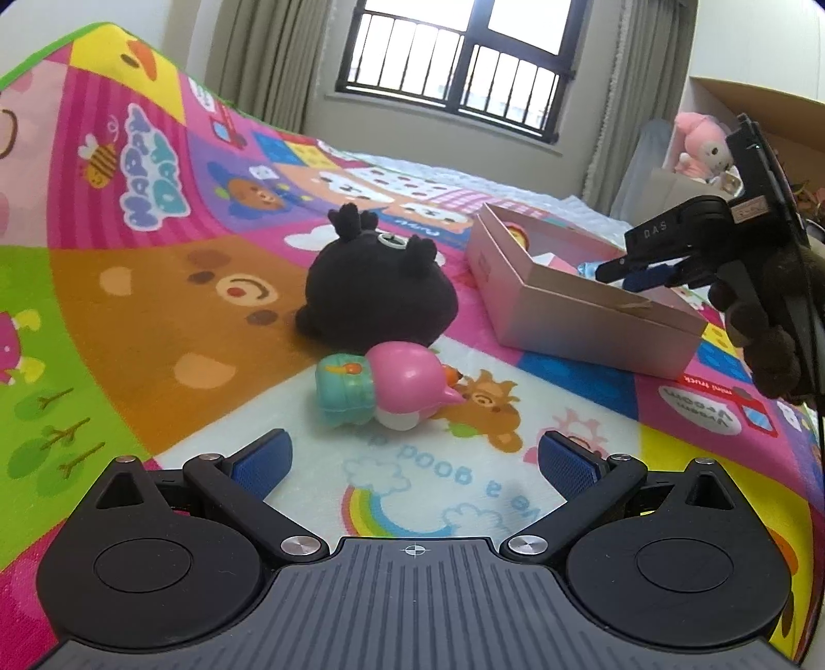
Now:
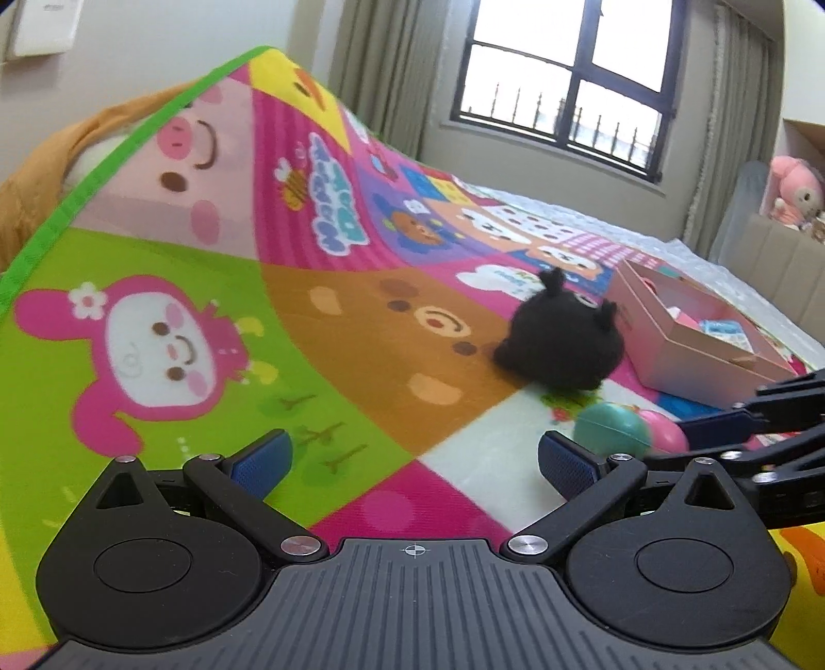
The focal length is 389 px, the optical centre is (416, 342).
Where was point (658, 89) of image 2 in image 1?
[556, 52]
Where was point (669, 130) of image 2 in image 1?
[566, 91]
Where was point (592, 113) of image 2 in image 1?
[484, 78]
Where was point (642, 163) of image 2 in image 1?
[538, 124]
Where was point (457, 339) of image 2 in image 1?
[256, 308]
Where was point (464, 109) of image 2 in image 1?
[351, 79]
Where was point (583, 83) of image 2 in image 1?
[476, 48]
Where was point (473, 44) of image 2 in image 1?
[363, 14]
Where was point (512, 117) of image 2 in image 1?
[400, 85]
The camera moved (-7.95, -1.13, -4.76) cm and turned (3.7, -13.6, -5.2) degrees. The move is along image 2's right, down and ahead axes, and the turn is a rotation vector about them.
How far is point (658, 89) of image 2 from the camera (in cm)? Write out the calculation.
In image 1: (556, 52)
Lens distortion: too large to triangulate
Estimated depth ≈ 170.9 cm
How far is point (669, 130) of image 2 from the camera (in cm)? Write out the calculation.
In image 1: (566, 91)
Lens distortion: too large to triangulate
Estimated depth ≈ 179.2 cm
